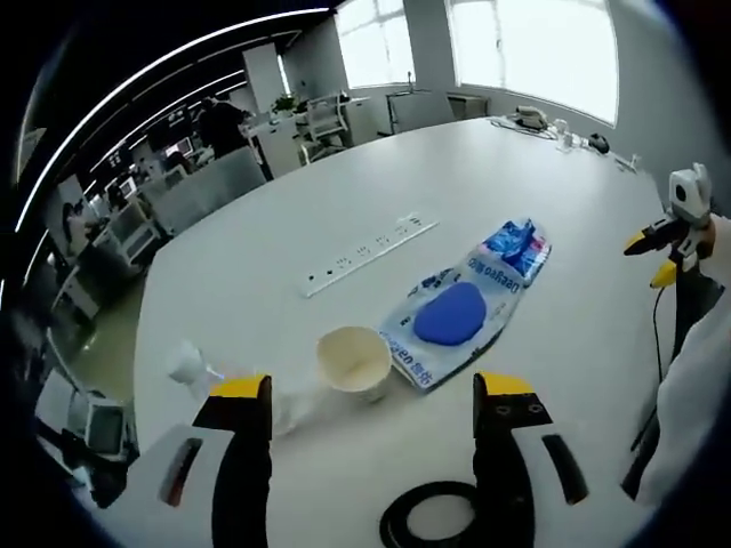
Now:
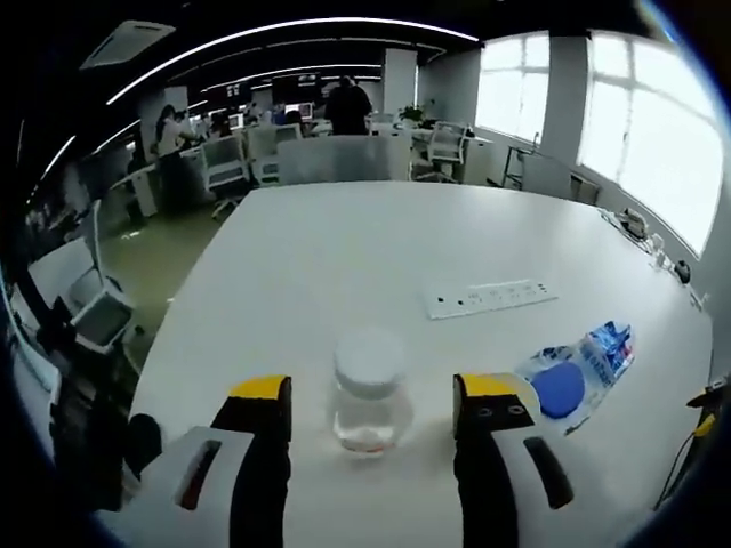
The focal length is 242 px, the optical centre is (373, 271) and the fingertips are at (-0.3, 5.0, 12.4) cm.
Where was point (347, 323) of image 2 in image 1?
[244, 331]
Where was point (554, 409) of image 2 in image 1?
[450, 336]
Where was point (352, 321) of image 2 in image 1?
[247, 328]
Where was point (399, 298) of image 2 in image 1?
[277, 292]
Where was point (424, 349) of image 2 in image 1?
[303, 328]
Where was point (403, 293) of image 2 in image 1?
[281, 286]
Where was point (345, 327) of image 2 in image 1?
[244, 335]
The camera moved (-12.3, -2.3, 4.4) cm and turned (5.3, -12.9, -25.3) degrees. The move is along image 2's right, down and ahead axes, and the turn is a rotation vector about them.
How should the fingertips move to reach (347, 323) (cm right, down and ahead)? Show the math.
Same point in image 1: (244, 331)
Lens distortion: too large to triangulate
Estimated depth ≈ 32.6 cm
Right of the camera = (x - centre x) * depth / focal length = (347 - 373) * 32.6 / 242 = -3.5 cm
Down from the camera = (y - centre y) * depth / focal length = (323 - 271) * 32.6 / 242 = 7.0 cm
From the fingertips = (right, down, depth) - fingertips = (-3.5, 7.0, 32.6) - (-0.3, 5.0, 12.4) = (-3.2, 2.0, 20.2) cm
Between the fingers? no
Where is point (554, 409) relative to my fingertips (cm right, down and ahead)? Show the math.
Same point in image 1: (450, 336)
Lens distortion: too large to triangulate
Estimated depth ≈ 19.7 cm
Right of the camera ≈ 22.3 cm
Down from the camera ≈ 16.9 cm
From the fingertips = (right, down, depth) - fingertips = (22.3, 16.9, 19.7) - (-0.3, 5.0, 12.4) = (22.6, 11.9, 7.3) cm
Between the fingers? no
